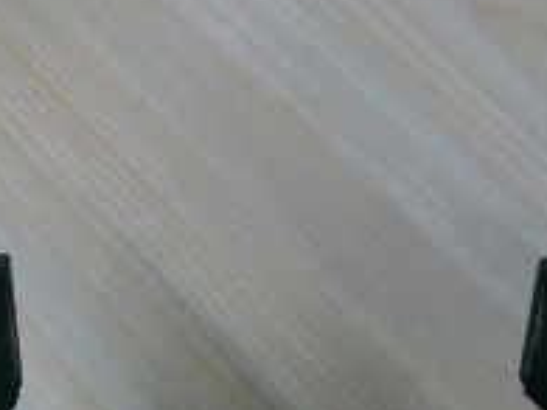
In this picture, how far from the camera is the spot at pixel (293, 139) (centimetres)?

15.2 cm

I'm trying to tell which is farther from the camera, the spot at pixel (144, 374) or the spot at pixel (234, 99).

The spot at pixel (234, 99)

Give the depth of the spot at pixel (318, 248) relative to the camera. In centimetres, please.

14.4 cm

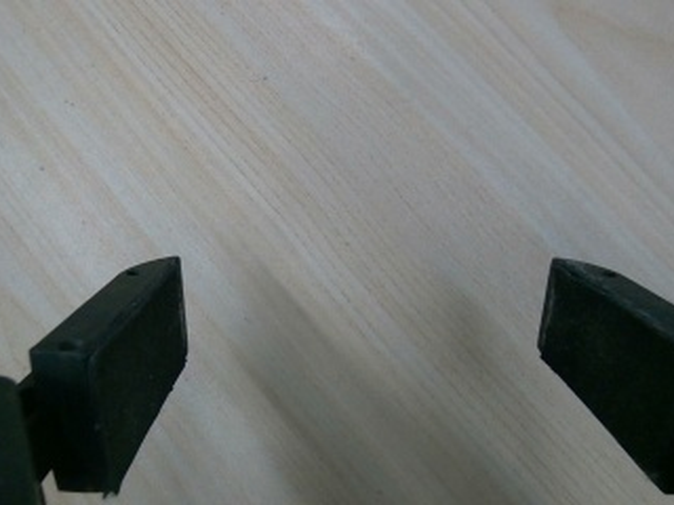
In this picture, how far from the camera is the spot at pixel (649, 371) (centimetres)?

6.9 cm

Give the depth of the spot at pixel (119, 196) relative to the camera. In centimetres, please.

13.0 cm

